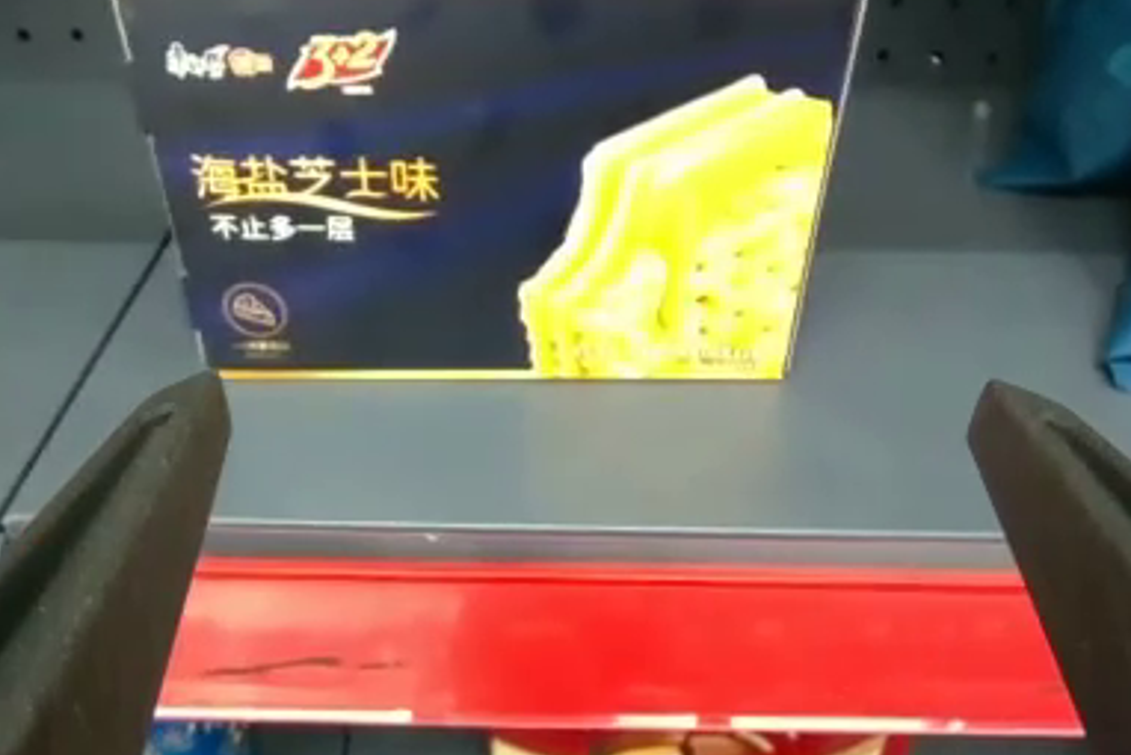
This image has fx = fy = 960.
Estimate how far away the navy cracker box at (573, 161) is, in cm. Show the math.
Physical size ≈ 16.4 cm
Endpoints: (154, 159), (826, 163)
Apparent size = √((826 - 154)² + (163 - 159)²) = 672 px
Depth = focal length × physical size / apparent size = 960 × 16.4 / 672 = 23.4 cm
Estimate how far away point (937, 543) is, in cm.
22.9
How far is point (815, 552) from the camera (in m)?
0.23
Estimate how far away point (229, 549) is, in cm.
23.3
